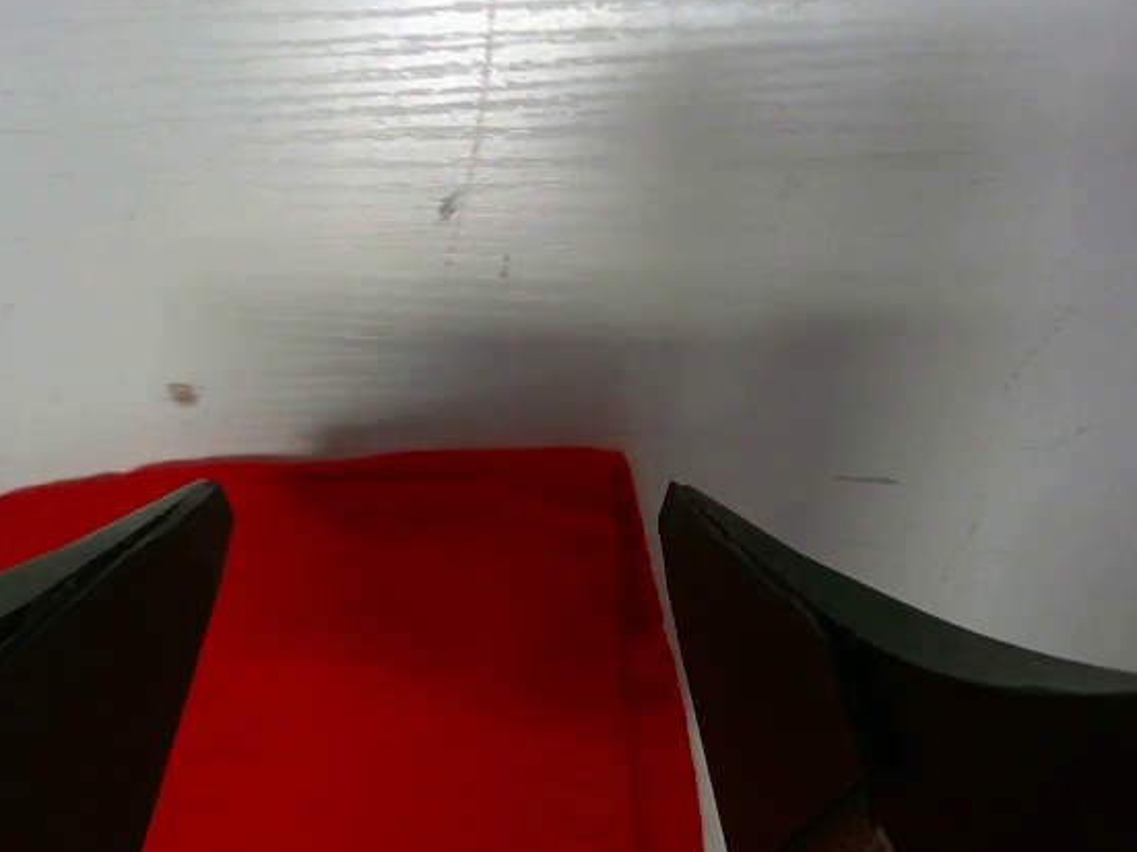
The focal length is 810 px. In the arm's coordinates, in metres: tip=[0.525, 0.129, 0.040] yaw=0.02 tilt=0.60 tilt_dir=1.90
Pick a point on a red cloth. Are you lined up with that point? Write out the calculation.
Red cloth: at (438, 706)
Spot straight below the gripper: (469, 459)
Error right in the picture ≈ -0.007 m
Error up in the picture ≈ -0.064 m
Picture right, in the arm's axes = (cos(yaw), sin(yaw)) = (cos(0.02), sin(0.02)) = (1.000, 0.020)
Picture up, in the arm's axes = (-sin(yaw), cos(yaw)) = (-0.020, 1.000)
Move = error right × picture right + error up × picture up = -0.007 × (1.000, 0.020) + (-0.064) × (-0.020, 1.000) = (-0.006, -0.064) m
Target = tip + move = (0.525, 0.129) + (-0.006, -0.064) = (0.519, 0.065) m
Distance to move = √((-0.006)² + (-0.064)²) = 0.064 m
Lined up (within 0.02 m)? 0.064 ≥ 0.02, so no
